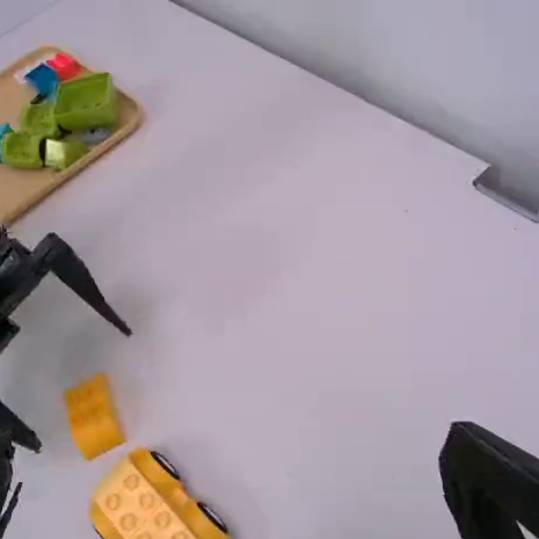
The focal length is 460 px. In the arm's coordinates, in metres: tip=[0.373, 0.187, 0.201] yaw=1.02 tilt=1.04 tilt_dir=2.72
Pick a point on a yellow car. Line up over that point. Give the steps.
Yellow car: at (144, 512)
Where the gripper would land: (307, 533)
Gap right in the picture ≈ -0.097 m
Gap up in the picture ≈ 0.009 m
Picture right, in the arm's axes = (cos(yaw), sin(yaw)) = (cos(1.02), sin(1.02)) = (0.523, 0.852)
Picture up, in the arm's axes = (-sin(yaw), cos(yaw)) = (-0.852, 0.523)
Move = gap right × picture right + gap up × picture up = -0.097 × (0.523, 0.852) + 0.009 × (-0.852, 0.523) = (-0.058, -0.078) m
Goal = tip + move = (0.373, 0.187) + (-0.058, -0.078) = (0.315, 0.109) m
Distance to move = √((-0.058)² + (-0.078)²) = 0.097 m
Lined up to begin with (within 0.02 m)? 0.097 ≥ 0.02, so no
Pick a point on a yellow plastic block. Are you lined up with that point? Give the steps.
Yellow plastic block: at (97, 434)
Where the gripper would land: (307, 533)
Gap right in the picture ≈ -0.146 m
Gap up in the picture ≈ 0.066 m
Picture right, in the arm's axes = (cos(yaw), sin(yaw)) = (cos(1.02), sin(1.02)) = (0.523, 0.852)
Picture up, in the arm's axes = (-sin(yaw), cos(yaw)) = (-0.852, 0.523)
Move = gap right × picture right + gap up × picture up = -0.146 × (0.523, 0.852) + 0.066 × (-0.852, 0.523) = (-0.133, -0.090) m
Goal = tip + move = (0.373, 0.187) + (-0.133, -0.090) = (0.240, 0.097) m
Distance to move = √((-0.133)² + (-0.090)²) = 0.161 m
Lined up (within 0.02 m)? 0.161 ≥ 0.02, so no
